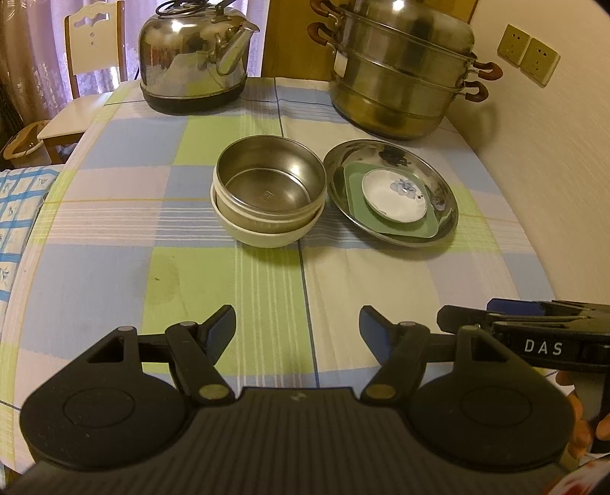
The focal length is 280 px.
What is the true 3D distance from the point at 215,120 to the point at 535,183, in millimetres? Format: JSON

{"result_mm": 627}

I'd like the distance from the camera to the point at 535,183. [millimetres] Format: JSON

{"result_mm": 406}

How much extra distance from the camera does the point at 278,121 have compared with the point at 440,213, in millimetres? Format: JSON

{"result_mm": 108}

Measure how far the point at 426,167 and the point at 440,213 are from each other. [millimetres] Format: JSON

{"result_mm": 91}

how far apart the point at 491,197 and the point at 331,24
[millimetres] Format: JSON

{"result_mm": 490}

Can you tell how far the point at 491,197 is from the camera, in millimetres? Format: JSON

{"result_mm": 471}

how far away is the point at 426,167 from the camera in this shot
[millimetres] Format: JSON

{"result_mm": 424}

